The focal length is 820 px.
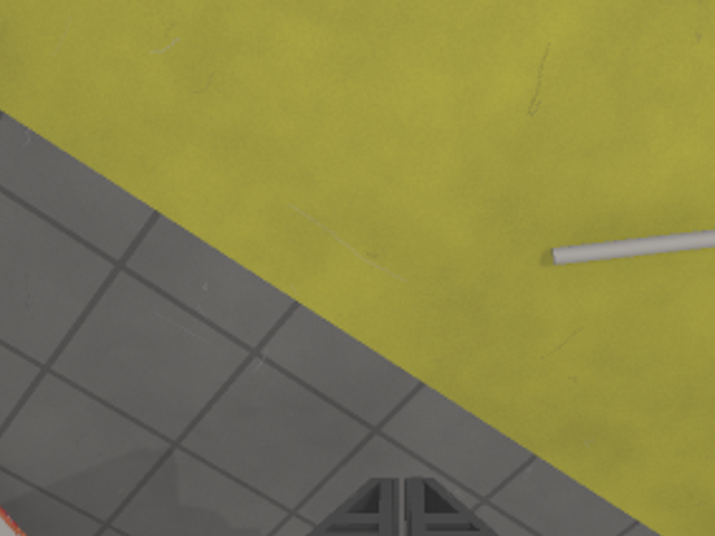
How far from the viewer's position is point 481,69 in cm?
20.7

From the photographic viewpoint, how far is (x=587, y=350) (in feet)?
0.80

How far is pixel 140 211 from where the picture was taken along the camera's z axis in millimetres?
234

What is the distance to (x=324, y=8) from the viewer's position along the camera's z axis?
20.4 cm

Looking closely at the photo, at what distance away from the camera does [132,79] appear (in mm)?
217

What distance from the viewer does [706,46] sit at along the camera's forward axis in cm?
20.0

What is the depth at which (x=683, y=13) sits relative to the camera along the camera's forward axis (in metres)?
0.20

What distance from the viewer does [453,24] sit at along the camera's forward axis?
0.20 meters

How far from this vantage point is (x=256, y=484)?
278mm

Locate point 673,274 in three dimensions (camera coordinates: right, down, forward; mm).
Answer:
(91, 2, 229)

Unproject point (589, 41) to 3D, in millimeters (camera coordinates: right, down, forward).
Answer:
(58, -56, 202)
